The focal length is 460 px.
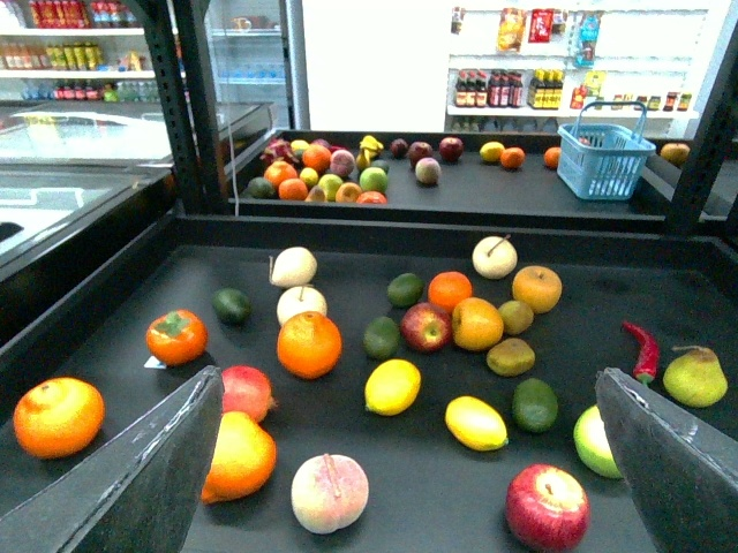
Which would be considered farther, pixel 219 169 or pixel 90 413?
pixel 219 169

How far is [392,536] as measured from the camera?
1.611 ft

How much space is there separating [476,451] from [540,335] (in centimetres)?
28.0

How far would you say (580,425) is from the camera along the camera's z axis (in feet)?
1.875

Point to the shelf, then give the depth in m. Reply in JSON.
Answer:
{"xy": [692, 288], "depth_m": 0.899}

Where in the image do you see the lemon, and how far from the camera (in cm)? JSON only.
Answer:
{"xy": [475, 422], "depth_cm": 58.0}

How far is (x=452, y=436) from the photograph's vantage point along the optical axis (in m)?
0.602

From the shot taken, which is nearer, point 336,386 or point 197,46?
point 336,386

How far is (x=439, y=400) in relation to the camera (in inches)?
25.79

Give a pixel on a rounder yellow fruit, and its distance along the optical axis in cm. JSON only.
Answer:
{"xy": [393, 387], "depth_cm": 61.4}

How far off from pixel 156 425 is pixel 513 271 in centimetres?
95.0

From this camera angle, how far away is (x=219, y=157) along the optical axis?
1.068 metres

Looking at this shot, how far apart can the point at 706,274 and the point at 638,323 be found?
10.55 inches

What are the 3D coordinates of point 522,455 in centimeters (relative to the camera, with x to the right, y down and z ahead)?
(19.3, 21.8, 57.3)

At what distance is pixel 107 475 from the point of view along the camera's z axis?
0.223 ft

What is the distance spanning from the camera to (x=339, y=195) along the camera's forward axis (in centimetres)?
126.6

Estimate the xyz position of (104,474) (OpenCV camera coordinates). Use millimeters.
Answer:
(-40, 29, 68)

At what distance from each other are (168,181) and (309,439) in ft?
2.532

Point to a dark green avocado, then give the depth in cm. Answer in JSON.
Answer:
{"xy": [534, 404], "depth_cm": 59.6}

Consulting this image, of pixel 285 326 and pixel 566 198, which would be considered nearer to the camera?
pixel 285 326

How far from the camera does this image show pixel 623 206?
1.271 meters
